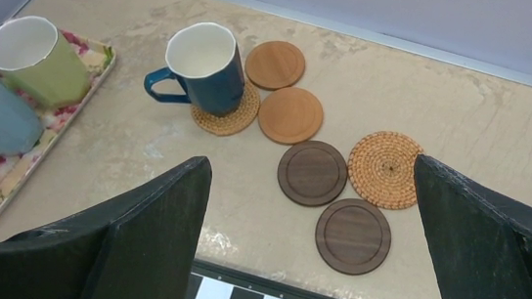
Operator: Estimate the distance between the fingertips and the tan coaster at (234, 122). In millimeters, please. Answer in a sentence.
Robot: The separation between the fingertips and the tan coaster at (234, 122) measures 401 millimeters.
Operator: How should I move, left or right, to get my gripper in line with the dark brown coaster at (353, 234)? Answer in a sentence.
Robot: The dark brown coaster at (353, 234) is positioned to the gripper's right.
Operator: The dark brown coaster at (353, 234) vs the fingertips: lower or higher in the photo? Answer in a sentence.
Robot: The dark brown coaster at (353, 234) is lower in the photo.
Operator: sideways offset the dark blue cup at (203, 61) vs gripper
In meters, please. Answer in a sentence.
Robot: The left/right gap between the gripper fingers and the dark blue cup at (203, 61) measures 0.140 meters left.
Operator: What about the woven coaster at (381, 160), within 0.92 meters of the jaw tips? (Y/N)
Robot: Y
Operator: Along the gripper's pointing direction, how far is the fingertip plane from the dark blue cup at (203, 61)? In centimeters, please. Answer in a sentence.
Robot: Along where the gripper points, the separation between its tips and the dark blue cup at (203, 61) is 28.6 centimeters.
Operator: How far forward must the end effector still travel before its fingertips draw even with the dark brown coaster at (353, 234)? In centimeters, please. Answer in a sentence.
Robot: Along where the gripper points, the separation between its tips and the dark brown coaster at (353, 234) is 10.6 centimeters.
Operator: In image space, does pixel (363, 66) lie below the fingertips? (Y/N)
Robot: N.
